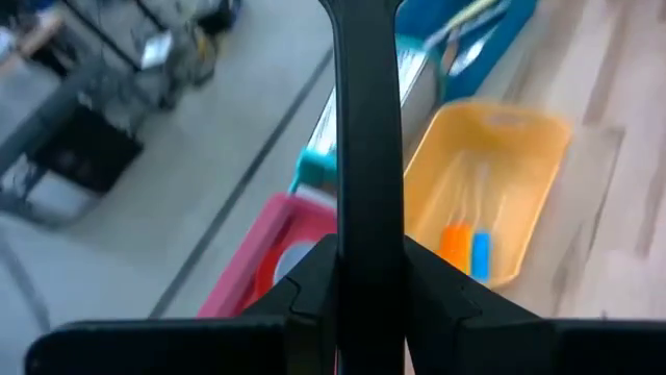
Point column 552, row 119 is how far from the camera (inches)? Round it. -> Approximately 14 in
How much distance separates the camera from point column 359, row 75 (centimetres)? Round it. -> Approximately 9 cm
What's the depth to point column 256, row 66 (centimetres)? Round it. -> Approximately 248 cm
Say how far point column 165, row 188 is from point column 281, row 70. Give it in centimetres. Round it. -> Approximately 110 cm
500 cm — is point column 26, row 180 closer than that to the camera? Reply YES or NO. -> YES
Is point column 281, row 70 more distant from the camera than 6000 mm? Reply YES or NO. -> NO
